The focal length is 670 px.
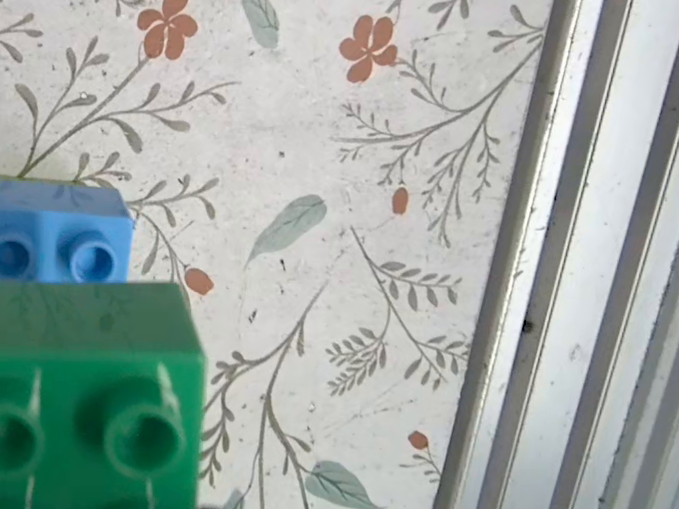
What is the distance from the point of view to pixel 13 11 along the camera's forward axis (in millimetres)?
165

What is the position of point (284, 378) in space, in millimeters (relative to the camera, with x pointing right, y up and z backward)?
(-21, -40, -245)

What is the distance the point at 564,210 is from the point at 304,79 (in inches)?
4.04

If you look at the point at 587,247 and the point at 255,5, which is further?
the point at 587,247

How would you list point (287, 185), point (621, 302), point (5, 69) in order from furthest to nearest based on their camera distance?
point (621, 302) > point (287, 185) > point (5, 69)

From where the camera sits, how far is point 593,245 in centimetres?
27.5

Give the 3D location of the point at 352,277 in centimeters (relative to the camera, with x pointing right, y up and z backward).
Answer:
(0.2, -0.7, -24.1)

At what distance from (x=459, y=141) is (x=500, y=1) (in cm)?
4.1

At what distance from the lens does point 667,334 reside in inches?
11.75

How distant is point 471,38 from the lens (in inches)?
8.99

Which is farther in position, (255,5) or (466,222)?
(466,222)

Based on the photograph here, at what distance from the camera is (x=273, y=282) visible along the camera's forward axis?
23.0 centimetres

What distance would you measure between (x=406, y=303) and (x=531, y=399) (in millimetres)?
65

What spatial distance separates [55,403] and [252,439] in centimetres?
18.3

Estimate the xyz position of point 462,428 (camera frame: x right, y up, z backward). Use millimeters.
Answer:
(38, -57, -283)

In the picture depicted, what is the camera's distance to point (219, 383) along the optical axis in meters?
0.235

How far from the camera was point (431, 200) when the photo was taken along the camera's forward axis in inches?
9.56

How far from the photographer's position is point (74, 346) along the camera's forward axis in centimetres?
7.1

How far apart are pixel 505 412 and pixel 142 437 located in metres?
0.227

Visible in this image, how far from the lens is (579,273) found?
0.277 meters

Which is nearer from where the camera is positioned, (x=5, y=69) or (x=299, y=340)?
(x=5, y=69)

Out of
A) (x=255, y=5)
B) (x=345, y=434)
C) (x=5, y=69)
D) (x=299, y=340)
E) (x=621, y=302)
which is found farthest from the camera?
(x=621, y=302)
